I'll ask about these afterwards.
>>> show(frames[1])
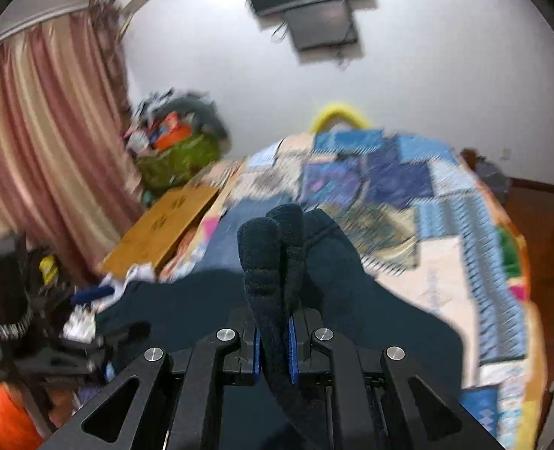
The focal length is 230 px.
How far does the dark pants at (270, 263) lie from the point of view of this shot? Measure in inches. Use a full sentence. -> The image puts the dark pants at (270, 263) at a depth of 3.4 inches.
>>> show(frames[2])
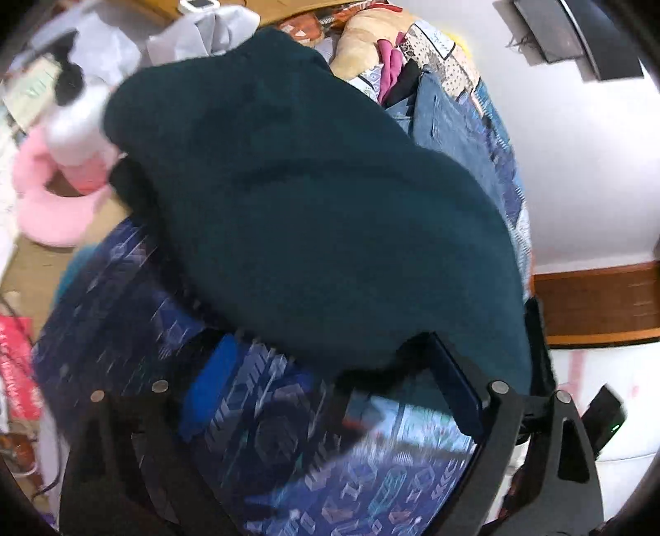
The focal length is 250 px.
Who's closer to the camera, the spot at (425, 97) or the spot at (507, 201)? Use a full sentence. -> Comparing the spot at (425, 97) and the spot at (507, 201), the smaller distance from the camera belongs to the spot at (425, 97).
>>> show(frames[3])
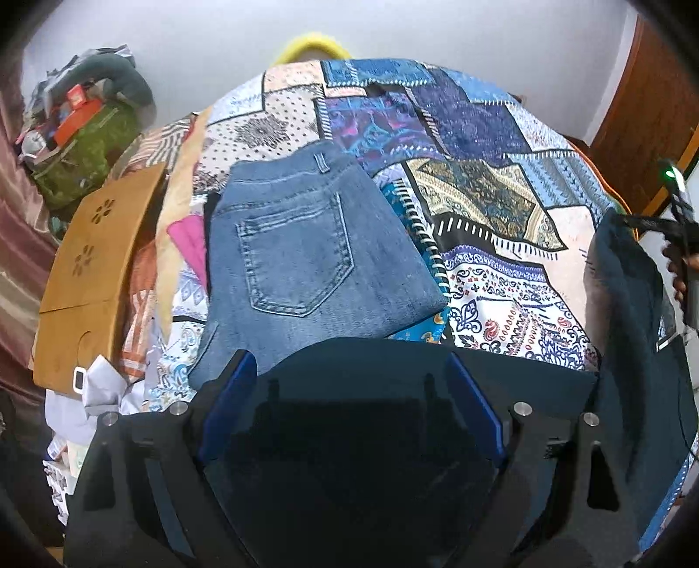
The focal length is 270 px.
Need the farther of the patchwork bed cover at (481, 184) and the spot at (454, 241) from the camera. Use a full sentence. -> Between the patchwork bed cover at (481, 184) and the spot at (454, 241), the more distant from the lens is the patchwork bed cover at (481, 184).
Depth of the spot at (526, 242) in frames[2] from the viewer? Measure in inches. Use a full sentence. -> The image puts the spot at (526, 242) in frames[2] at a depth of 24.6 inches.
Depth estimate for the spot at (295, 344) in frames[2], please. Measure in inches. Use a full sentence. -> The estimated depth of the spot at (295, 344) in frames[2] from the camera is 3.9 inches.
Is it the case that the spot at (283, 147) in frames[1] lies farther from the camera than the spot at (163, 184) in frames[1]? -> No
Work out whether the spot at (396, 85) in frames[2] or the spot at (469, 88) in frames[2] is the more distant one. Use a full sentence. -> Between the spot at (396, 85) in frames[2] and the spot at (469, 88) in frames[2], the one lying at greater depth is the spot at (469, 88) in frames[2].
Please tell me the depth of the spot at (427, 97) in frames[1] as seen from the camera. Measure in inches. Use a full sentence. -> The spot at (427, 97) in frames[1] is at a depth of 41.4 inches.
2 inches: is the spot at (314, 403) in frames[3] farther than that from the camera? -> Yes
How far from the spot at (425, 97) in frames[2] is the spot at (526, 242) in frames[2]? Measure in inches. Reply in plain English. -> Straight-line distance, the spot at (526, 242) in frames[2] to the spot at (425, 97) in frames[2]: 24.0 inches.
